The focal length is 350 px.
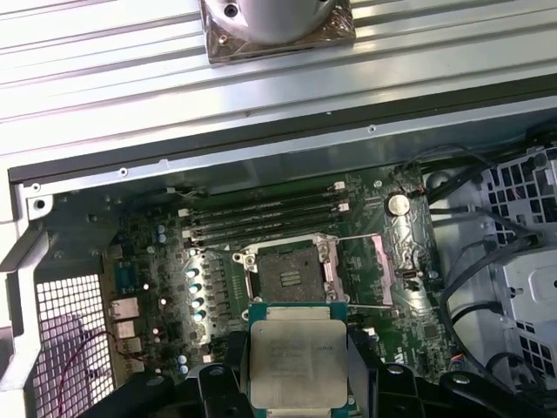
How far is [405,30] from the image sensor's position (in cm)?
37.1

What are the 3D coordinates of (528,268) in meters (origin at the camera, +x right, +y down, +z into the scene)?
(0.181, 0.040, 0.245)

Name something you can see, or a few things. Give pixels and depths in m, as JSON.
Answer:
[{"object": "cpu cover", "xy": [384, 272], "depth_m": 0.328}]

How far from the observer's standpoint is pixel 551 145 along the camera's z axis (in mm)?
258

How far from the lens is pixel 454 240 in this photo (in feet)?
1.122

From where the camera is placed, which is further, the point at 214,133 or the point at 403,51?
the point at 403,51

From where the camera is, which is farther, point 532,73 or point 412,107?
point 532,73

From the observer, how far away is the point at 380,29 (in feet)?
1.219

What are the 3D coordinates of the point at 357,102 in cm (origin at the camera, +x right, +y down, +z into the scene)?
(8.6, -11.7, 36.5)

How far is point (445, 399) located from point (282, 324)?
2.81 inches

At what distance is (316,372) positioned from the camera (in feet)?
0.499

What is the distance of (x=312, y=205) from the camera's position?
0.332m

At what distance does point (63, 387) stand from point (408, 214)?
0.311m

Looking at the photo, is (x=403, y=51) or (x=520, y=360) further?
(x=403, y=51)

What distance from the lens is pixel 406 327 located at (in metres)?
0.323

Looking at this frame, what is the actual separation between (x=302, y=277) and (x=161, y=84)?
254 millimetres

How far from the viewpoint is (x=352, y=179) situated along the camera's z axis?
1.100 feet

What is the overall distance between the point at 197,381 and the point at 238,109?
1.015 ft
